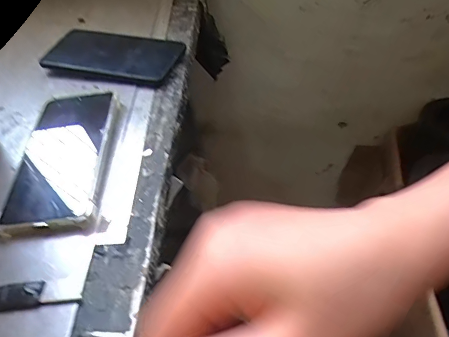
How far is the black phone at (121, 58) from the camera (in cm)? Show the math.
Edge pixels: (49, 49), (175, 65)
True size across the line of sight ~ 15.3 cm
Apparent size = sqrt((175 - 49)**2 + (65 - 49)**2) = 127 px
Focal length ~ 410 px
Depth = focal length * true size / apparent size = 410 * 15.3 / 127 = 49.4 cm
